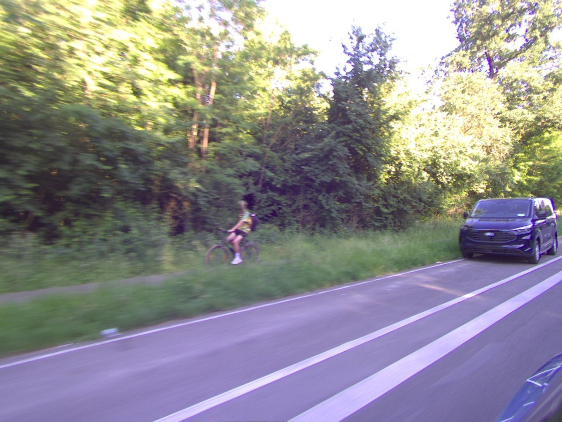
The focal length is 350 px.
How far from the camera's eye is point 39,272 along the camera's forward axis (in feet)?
23.7

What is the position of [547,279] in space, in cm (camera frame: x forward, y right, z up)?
(805, 580, -143)

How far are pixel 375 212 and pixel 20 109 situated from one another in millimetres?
15632

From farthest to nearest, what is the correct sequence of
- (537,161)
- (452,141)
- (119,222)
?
(537,161) → (452,141) → (119,222)

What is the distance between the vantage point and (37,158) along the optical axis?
751 centimetres

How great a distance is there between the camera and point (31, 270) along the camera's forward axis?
707 centimetres

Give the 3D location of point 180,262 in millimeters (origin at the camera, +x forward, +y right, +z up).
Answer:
(9194, -2688, -1316)

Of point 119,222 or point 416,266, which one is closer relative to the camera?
point 119,222

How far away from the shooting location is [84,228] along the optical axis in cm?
891

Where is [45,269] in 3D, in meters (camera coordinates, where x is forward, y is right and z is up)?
(7.31, -5.14, -1.24)

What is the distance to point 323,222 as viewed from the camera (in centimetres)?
1646

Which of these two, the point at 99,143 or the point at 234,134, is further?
the point at 234,134

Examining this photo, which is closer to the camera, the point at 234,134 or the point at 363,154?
the point at 234,134

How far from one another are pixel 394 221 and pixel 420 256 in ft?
33.5

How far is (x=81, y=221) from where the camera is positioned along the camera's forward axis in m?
8.83

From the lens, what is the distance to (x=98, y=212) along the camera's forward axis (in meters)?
9.22

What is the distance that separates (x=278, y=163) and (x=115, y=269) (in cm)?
870

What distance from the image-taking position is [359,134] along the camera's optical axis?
1506cm

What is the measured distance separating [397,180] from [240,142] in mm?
10135

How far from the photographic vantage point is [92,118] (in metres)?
7.18

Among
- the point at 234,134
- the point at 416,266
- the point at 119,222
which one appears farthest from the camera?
the point at 234,134

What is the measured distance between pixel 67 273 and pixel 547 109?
3636 cm

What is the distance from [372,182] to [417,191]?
731 cm
